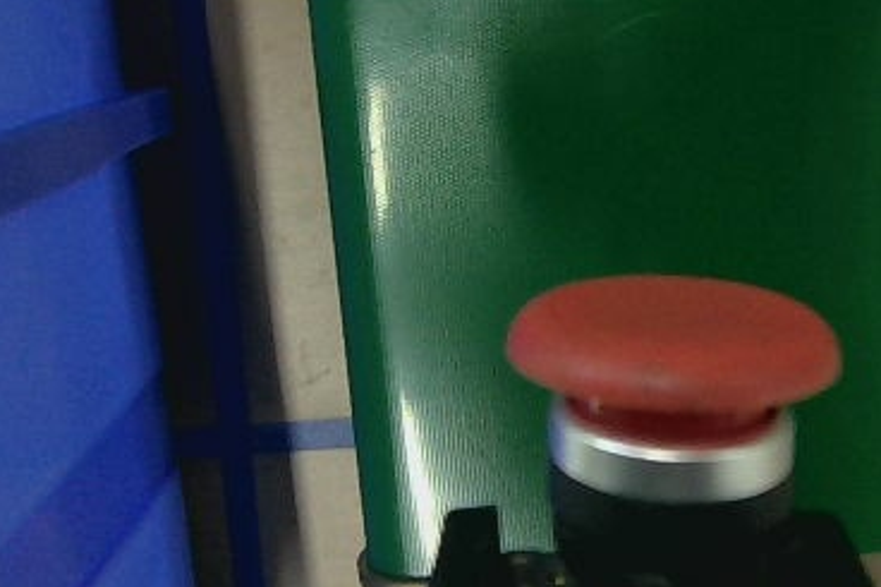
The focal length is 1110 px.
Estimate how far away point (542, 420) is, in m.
0.28
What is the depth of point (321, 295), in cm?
34.0
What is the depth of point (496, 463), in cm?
27.8
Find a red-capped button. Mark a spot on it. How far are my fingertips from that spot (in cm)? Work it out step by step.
Where the fingertips would meet: at (657, 573), depth ~ 16.0 cm
Red-capped button: at (652, 343), depth ~ 14.8 cm
Forward = object depth - fingertip depth = 14.8 - 16.0 = -1.2 cm
Right of the fingertips ~ -0.2 cm
Down from the fingertips ~ -3.5 cm
Straight-line distance = sqrt(forward**2 + right**2 + down**2) = sqrt((-1.2)**2 + (-0.2)**2 + (-3.5)**2) = 3.7 cm
